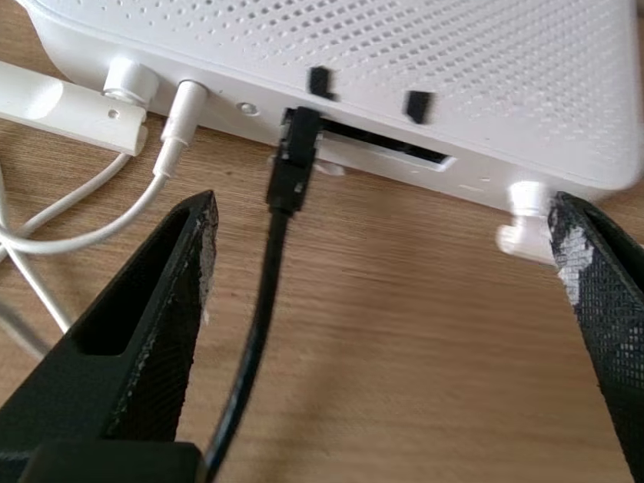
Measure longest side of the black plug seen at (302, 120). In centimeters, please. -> Around 2.9 centimeters long.
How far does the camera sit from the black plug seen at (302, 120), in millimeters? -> Depth: 136 millimeters.
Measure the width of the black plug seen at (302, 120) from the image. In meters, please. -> My estimate is 0.011 meters.
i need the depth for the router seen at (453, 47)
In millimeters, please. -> The depth is 151 millimeters.
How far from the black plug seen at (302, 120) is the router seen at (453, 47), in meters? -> 0.054 meters
